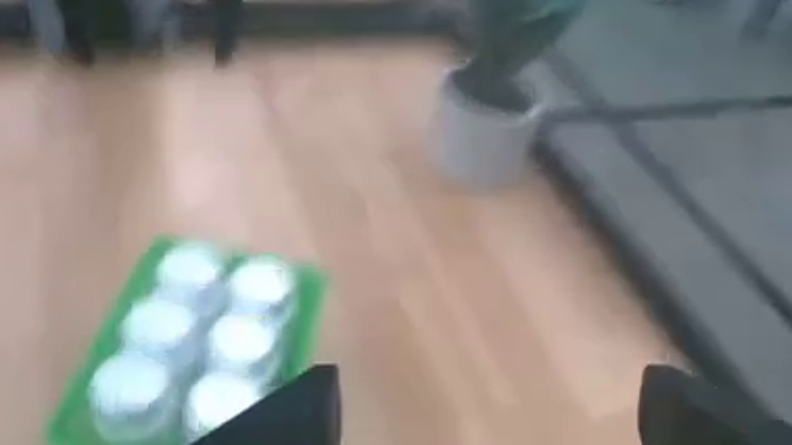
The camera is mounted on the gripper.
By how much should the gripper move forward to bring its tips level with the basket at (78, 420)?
7.8 in
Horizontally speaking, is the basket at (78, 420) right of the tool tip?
no
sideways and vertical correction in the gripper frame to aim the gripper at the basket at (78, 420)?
7.0 in to the left, 4.8 in down
